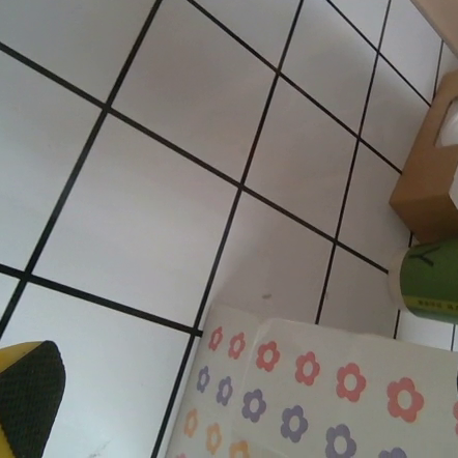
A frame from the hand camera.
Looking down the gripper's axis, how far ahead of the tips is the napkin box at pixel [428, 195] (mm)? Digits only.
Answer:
256
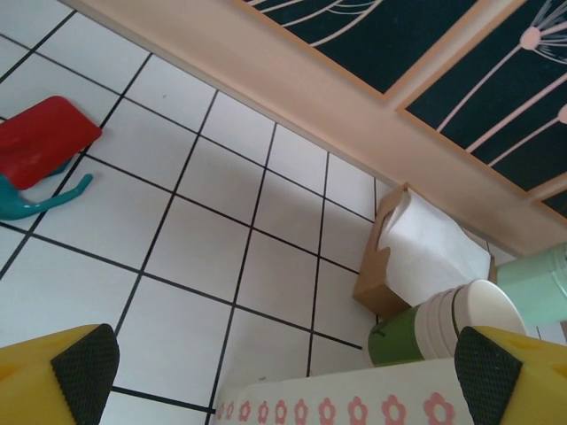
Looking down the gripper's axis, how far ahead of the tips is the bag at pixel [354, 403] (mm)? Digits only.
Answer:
48
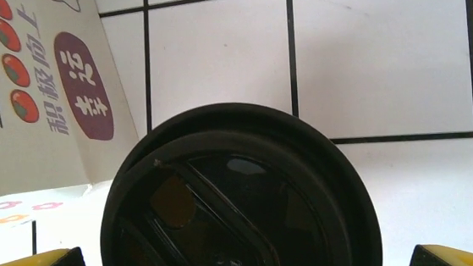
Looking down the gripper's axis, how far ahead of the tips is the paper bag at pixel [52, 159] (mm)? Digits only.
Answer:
68
